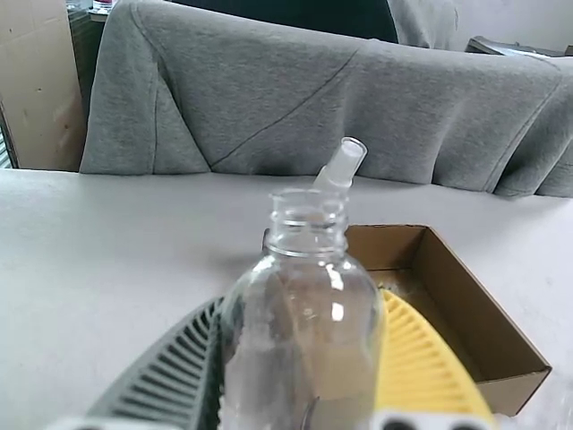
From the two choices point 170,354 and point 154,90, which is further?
point 154,90

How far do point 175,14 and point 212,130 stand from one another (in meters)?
0.129

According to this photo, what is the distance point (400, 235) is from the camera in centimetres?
37.4

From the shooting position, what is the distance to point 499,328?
294mm

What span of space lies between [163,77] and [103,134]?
10.2cm

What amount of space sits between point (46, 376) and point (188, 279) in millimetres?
124

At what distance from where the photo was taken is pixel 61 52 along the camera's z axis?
50.28 inches

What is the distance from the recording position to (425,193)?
52.7 centimetres

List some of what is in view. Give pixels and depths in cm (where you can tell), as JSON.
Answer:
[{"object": "clear bottle", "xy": [299, 358]}, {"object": "grey cloth", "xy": [314, 98], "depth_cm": 42.5}, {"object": "cardboard box", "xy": [466, 313], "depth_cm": 32.6}]

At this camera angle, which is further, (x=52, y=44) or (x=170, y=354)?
(x=52, y=44)

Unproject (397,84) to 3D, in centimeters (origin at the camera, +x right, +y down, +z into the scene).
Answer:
(11.2, -13.6, 41.8)

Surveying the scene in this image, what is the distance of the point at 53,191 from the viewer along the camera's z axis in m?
0.453

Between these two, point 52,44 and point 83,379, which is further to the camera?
point 52,44

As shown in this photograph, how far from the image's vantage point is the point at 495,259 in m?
0.429

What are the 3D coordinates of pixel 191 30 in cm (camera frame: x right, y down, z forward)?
(-8.8, -16.7, 36.5)

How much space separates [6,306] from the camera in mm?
307

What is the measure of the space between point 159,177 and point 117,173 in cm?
4.8

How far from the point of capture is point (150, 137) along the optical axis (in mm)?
448
